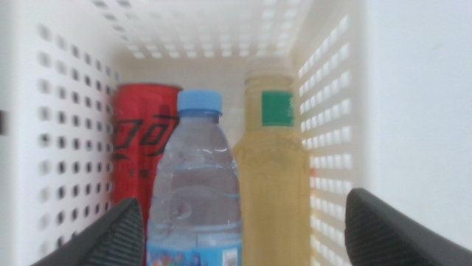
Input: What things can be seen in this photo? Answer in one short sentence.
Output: A red can, a clear bottle and a yellowish bottle are in a white basket, with dark gripper fingers at the bottom edge.
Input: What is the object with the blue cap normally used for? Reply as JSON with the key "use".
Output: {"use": "holding water to drink"}
Input: How far off is the point located at x=66, y=111 from the fingertips in each gripper direction?
Output: Measured from the fingertips in the gripper frame, the point located at x=66, y=111 lies 11.4 cm left, 0.4 cm up and 10.9 cm forward.
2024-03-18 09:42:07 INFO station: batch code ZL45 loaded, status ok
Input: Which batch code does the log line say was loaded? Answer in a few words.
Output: Batch code ZL45
Input: Is 10 cm more than the distance from the fingertips to the red can located at x=140, y=154? Yes or no?
Output: No
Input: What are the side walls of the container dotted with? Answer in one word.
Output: Holes
